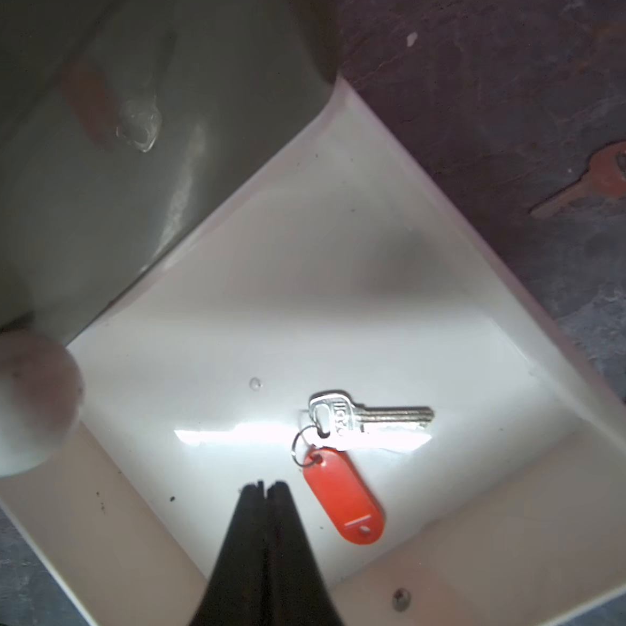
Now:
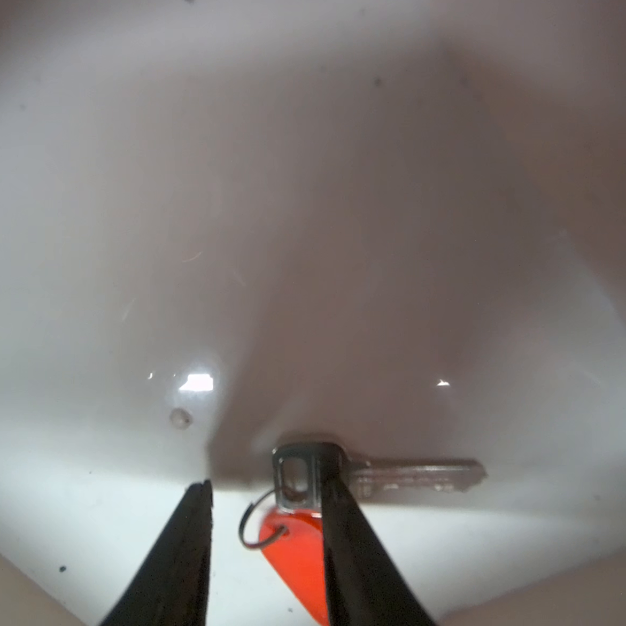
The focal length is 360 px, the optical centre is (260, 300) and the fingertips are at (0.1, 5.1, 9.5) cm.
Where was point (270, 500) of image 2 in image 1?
[309, 433]
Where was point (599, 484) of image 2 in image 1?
[501, 421]
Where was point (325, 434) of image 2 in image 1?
[339, 392]
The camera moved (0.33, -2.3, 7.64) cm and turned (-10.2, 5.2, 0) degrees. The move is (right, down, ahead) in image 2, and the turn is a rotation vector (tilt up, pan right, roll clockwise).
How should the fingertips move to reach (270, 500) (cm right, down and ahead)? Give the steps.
Same point in image 1: (309, 433)
Lens distortion: small
Without the rotation = (309, 433) rotated by (10.2, -5.2, 0) degrees = (274, 363)
Shift in y = 363 − 500 = -137 px
Pixels from centre = 363 − 300 = 63 px
Depth = (focal length × move down − pixels from centre × move ahead) ÷ shift = (360 × (-2.3) − 63 × 7.64) ÷ (-137) = (-828 − 481.32) ÷ (-137) = -1309.32 ÷ (-137) = 9.6 cm
Right of the camera ≈ 0.3 cm
Down from the camera ≈ 5.0 cm
From the fingertips = (right, down, depth) − fingertips = (0.3, 5.0, 9.6) − (0.1, 5.1, 9.5) = (0.2, -0.1, 0.1) cm
Would closing now pinch that exact spot? yes
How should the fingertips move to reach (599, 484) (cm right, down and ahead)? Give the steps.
Same point in image 1: (501, 421)
Lens distortion: small
Without the rotation = (501, 421) rotated by (10.2, -5.2, 0) degrees = (448, 349)
Shift in x = 448 − 599 = -151 px
Pixels from centre = 448 − 260 = 188 px
Depth = (focal length × move right − pixels from centre × move ahead) ÷ shift = (360 × 0.33 − 188 × 7.64) ÷ (-151) = (118.8 − 1436.32) ÷ (-151) = -1317.52 ÷ (-151) = 8.7 cm
Right of the camera ≈ 8.2 cm
Down from the camera ≈ 4.2 cm
From the fingertips = (right, down, depth) − fingertips = (8.2, 4.2, 8.7) − (0.1, 5.1, 9.5) = (8.1, -0.9, -0.8) cm
Would closing now pinch that exact spot? no
